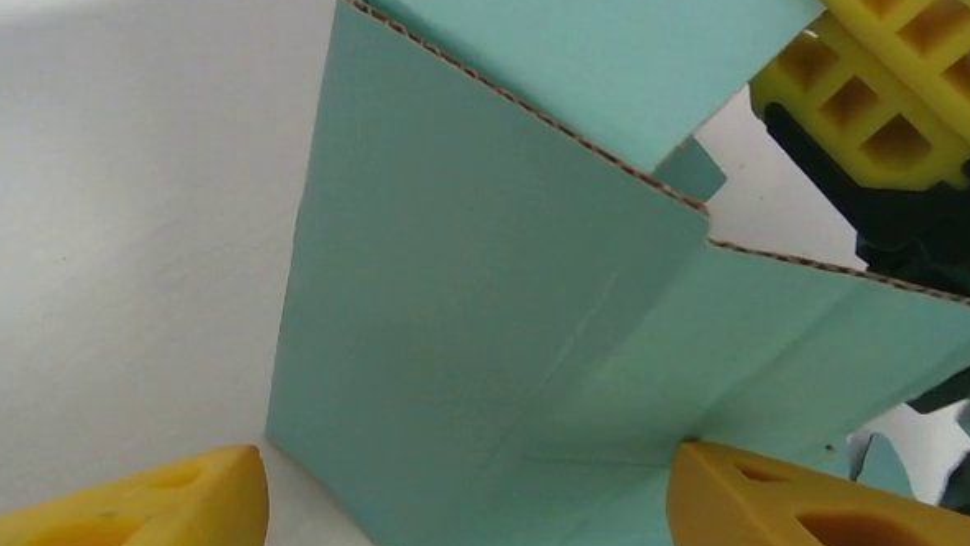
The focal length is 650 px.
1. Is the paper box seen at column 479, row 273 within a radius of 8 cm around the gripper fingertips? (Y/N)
Y
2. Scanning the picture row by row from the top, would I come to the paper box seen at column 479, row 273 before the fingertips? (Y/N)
Y
